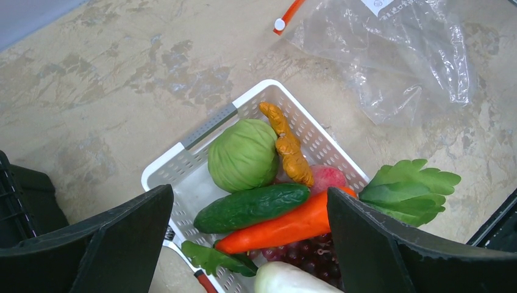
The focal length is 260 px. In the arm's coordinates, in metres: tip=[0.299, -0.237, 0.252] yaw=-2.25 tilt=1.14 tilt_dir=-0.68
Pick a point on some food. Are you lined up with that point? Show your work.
Food: pixel (286, 226)
Going straight down, the gripper lands at: (255, 209)
Offset right in the image ~ 0.034 m
Offset up in the image ~ -0.018 m
Image right, in the arm's axes = (cos(yaw), sin(yaw)) = (cos(-2.25), sin(-2.25)) = (-0.628, -0.778)
Image up, in the arm's axes = (-sin(yaw), cos(yaw)) = (0.778, -0.628)
Move = offset right * image right + offset up * image up = 0.034 * (-0.628, -0.778) + (-0.018) * (0.778, -0.628) = (-0.035, -0.015) m
Goal = tip + move = (0.299, -0.237) + (-0.035, -0.015) = (0.264, -0.252) m
Distance to move = sqrt((-0.035)**2 + (-0.015)**2) = 0.038 m
Lined up (within 0.02 m)? 0.038 >= 0.02, so no
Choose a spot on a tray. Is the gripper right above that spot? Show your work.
Tray: pixel (183, 162)
Going straight down, the gripper lands at: (255, 209)
Offset right in the image ~ -0.096 m
Offset up in the image ~ 0.062 m
Image right, in the arm's axes = (cos(yaw), sin(yaw)) = (cos(-2.25), sin(-2.25)) = (-0.628, -0.778)
Image up, in the arm's axes = (-sin(yaw), cos(yaw)) = (0.778, -0.628)
Move = offset right * image right + offset up * image up = -0.096 * (-0.628, -0.778) + 0.062 * (0.778, -0.628) = (0.109, 0.036) m
Goal = tip + move = (0.299, -0.237) + (0.109, 0.036) = (0.408, -0.201) m
Distance to move = sqrt(0.109**2 + 0.036**2) = 0.115 m
Lined up (within 0.02 m)? 0.115 >= 0.02, so no
